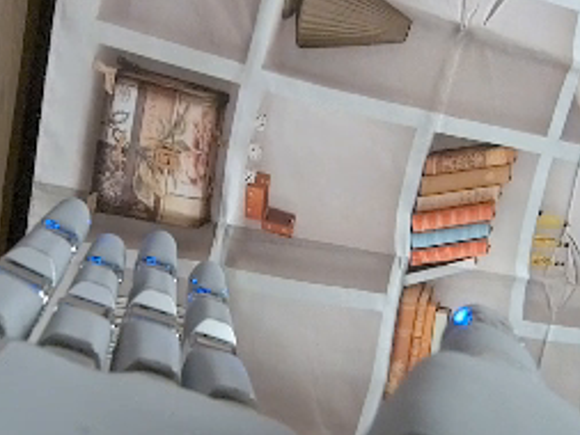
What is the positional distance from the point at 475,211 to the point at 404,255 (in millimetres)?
99

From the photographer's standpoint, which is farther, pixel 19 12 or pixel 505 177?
pixel 505 177

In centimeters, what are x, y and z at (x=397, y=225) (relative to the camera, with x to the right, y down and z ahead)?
(11.6, 1.0, 57.0)

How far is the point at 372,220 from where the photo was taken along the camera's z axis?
1.840ft

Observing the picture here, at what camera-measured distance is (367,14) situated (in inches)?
21.02

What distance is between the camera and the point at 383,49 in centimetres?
54.7

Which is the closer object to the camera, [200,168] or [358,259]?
[200,168]

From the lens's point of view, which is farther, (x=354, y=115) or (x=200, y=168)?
(x=354, y=115)

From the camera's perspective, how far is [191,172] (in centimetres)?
50.1

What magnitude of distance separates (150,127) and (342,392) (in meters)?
0.334

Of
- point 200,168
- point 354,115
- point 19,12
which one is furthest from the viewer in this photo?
point 354,115

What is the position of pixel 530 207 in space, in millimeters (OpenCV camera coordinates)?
(275, -9, 615)

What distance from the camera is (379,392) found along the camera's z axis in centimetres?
57.1

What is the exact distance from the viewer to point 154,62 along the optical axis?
0.481 metres

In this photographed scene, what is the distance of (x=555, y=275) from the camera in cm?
62.5

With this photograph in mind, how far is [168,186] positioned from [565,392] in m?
0.527

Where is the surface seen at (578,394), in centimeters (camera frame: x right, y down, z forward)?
(35.0, 20.3, 64.4)

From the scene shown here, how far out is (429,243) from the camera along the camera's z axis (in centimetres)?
58.2

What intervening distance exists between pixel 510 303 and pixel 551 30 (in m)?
0.281

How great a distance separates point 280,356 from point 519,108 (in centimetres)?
36.6

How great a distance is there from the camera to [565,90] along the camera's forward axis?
0.608 metres

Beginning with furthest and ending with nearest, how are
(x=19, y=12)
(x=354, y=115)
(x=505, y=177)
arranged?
1. (x=505, y=177)
2. (x=354, y=115)
3. (x=19, y=12)

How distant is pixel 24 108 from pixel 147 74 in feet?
0.386
